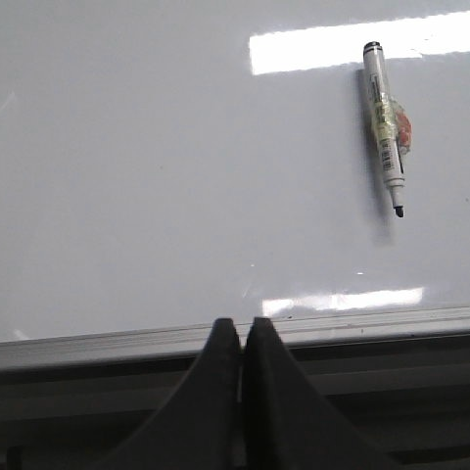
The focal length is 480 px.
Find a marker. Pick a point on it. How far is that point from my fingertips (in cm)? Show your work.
Where the fingertips would meet: at (240, 352), depth: about 11.6 cm
Marker: at (380, 98), depth: about 35.2 cm
Forward = object depth - fingertip depth = 35.2 - 11.6 = 23.6 cm
Right of the fingertips: about 10.1 cm
Down from the fingertips: about -11.8 cm
Total distance = sqrt(forward^2 + right^2 + down^2) = sqrt(23.6^2 + 10.1^2 + (-11.8)^2) = 28.3 cm
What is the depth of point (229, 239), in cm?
34.7
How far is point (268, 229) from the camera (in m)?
0.349
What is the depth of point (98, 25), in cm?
39.1
